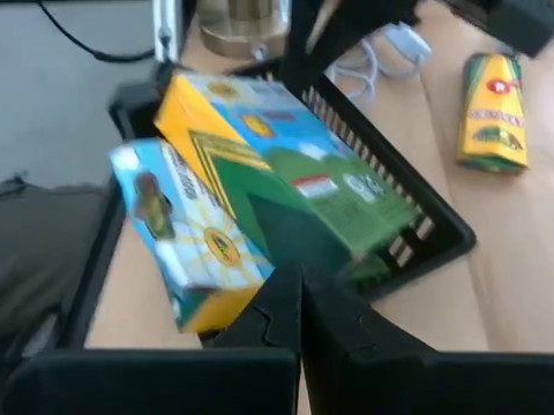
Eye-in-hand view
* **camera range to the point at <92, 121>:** 148.7 cm.
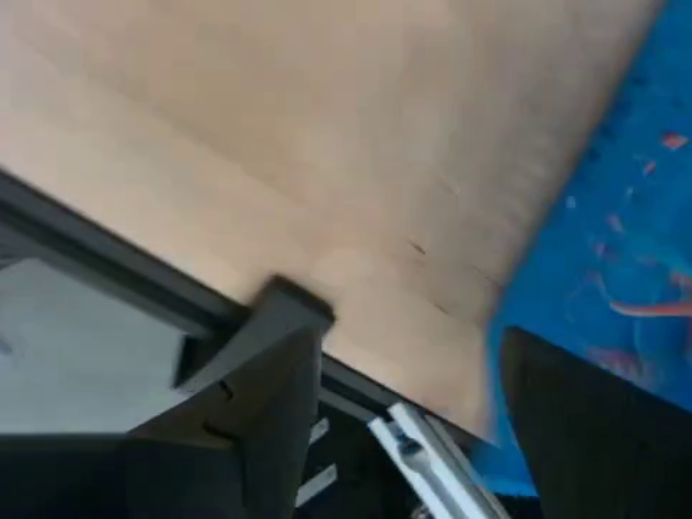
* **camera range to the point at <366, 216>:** 14.0 cm.
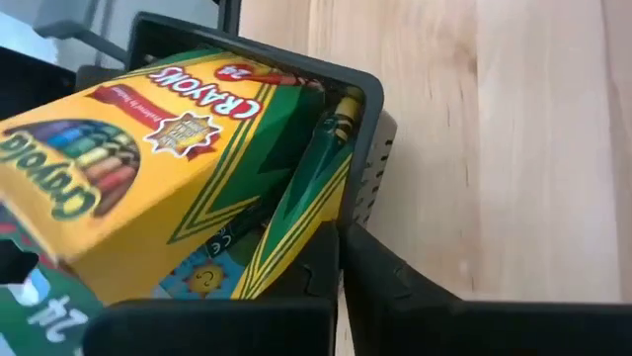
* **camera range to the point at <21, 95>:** 54.2 cm.
